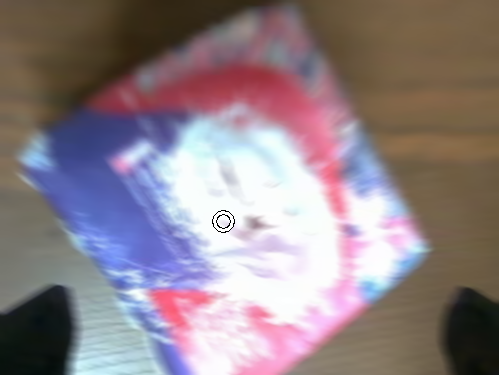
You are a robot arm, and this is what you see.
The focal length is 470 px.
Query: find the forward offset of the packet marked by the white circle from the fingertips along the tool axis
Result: In the pointing direction, the distance still to close between the jaws and the packet marked by the white circle is 6.6 centimeters.
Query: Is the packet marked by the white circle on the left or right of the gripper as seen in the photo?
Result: Relative to my fingers, the packet marked by the white circle is on my left.
